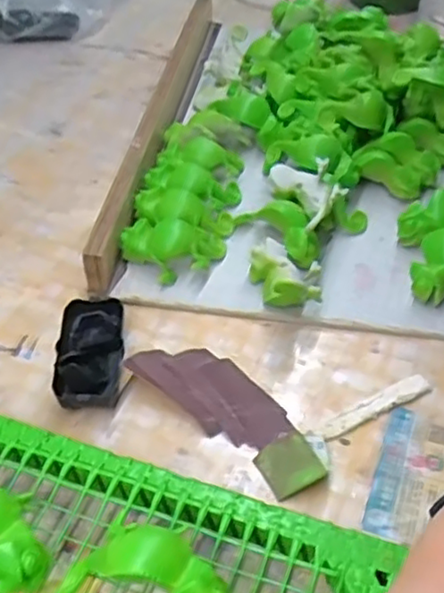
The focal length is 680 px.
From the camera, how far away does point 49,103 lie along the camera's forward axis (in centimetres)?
88.5

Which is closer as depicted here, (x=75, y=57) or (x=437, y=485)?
(x=437, y=485)

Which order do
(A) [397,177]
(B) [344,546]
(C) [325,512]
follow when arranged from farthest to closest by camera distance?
1. (A) [397,177]
2. (C) [325,512]
3. (B) [344,546]

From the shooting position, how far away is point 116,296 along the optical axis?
0.64 metres

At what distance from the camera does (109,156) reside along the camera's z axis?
2.617ft

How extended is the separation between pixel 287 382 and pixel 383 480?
0.12 m

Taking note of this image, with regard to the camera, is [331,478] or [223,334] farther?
[223,334]

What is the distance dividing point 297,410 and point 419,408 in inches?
4.03

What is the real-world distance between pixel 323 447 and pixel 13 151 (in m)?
0.52

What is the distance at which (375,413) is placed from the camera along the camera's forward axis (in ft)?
1.79

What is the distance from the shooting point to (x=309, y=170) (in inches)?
27.18

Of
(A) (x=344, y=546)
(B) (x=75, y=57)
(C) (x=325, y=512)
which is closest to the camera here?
(A) (x=344, y=546)

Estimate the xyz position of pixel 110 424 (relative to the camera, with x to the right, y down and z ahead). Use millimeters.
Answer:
(-89, 103, 542)

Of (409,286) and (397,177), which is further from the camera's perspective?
(397,177)

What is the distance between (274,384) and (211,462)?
0.10 m

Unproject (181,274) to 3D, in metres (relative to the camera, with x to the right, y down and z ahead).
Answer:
(-0.037, -0.020, 0.644)

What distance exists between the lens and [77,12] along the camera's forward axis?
97.6 cm

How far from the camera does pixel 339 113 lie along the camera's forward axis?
0.73 meters

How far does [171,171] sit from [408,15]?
1.949 ft

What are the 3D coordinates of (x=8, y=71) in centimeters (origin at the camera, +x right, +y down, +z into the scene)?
(-27.6, -29.1, 92.9)

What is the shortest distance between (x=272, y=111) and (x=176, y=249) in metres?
0.25

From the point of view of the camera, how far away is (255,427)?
0.53 m

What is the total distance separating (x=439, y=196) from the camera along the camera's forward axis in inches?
27.09
